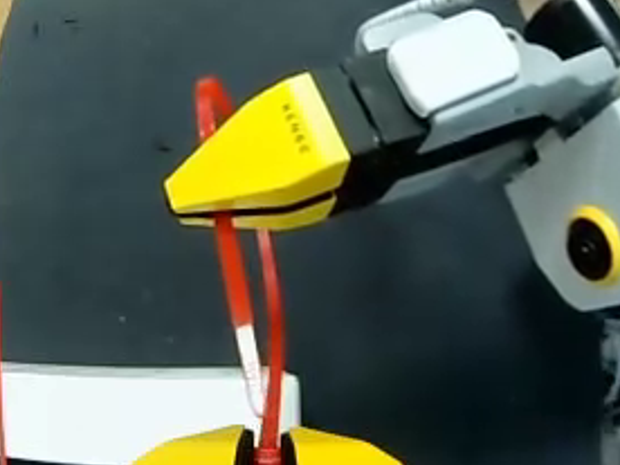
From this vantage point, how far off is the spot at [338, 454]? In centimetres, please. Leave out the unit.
8.7
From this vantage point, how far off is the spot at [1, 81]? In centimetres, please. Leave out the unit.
41.5
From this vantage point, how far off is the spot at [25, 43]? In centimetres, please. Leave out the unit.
43.1
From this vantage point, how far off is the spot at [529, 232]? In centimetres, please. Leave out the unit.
17.3
